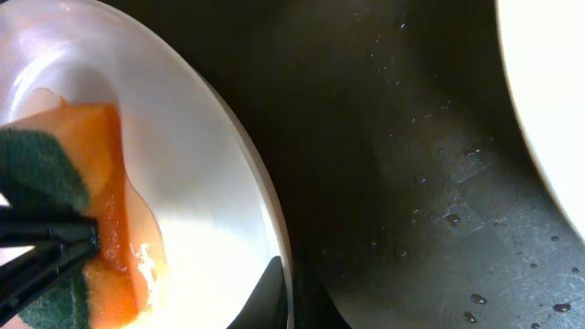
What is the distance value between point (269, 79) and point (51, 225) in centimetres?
10.0

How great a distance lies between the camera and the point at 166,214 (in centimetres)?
11.8

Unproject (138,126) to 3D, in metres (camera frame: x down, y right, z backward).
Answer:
(-0.014, -0.059, -0.115)

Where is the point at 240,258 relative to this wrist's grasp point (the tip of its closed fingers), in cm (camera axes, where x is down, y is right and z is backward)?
(-0.1, -1.7, -1.2)

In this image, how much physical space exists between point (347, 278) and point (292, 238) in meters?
0.022

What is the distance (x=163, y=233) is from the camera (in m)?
0.121

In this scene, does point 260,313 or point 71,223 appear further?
point 71,223

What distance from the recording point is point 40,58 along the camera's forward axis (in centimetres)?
12.3

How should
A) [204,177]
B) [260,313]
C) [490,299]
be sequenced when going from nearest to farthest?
1. [260,313]
2. [490,299]
3. [204,177]

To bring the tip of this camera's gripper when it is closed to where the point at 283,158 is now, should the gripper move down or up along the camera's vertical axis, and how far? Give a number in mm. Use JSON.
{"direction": "up", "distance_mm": 36}

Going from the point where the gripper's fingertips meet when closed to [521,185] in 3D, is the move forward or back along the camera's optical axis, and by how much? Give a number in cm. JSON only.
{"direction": "back", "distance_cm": 2.1}

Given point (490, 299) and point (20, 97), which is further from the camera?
point (20, 97)

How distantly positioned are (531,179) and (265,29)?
0.085 meters

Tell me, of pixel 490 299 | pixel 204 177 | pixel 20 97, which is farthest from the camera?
pixel 20 97

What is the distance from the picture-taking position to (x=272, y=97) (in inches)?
3.78

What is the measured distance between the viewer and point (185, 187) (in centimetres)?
11.2

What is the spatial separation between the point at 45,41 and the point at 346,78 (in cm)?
12.2

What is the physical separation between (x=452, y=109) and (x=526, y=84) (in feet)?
0.054

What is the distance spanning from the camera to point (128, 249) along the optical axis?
12.8cm

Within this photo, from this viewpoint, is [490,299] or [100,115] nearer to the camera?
[490,299]

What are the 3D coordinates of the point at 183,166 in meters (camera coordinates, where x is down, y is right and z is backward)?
(0.001, -0.040, -0.110)

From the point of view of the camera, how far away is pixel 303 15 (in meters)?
0.089

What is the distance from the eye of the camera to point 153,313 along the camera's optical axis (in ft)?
0.429

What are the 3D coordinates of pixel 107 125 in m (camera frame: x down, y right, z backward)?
(-0.015, -0.074, -0.119)

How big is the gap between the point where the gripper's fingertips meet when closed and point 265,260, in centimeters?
1.2

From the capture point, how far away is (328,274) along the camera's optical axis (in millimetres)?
99
